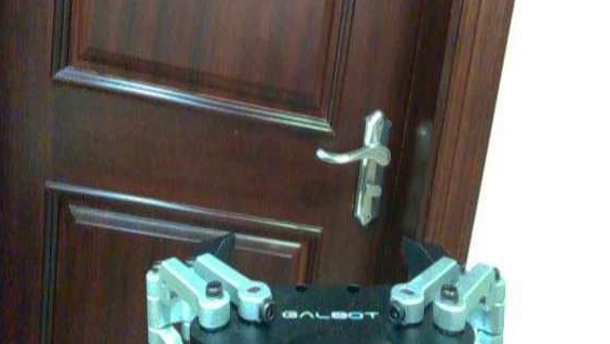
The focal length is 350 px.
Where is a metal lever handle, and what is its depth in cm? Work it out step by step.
Position in the image: (379, 154)
Opposite edges: (316, 152), (390, 155)
Apparent span = √((390 − 316)² + (155 − 152)²) = 74 px
Actual span ≈ 10.8 cm
Depth = focal length × actual span / apparent span = 350 × 10.8 / 74 = 51.1 cm
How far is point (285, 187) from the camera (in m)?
0.546
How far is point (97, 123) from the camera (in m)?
0.513
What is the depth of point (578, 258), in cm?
51.0
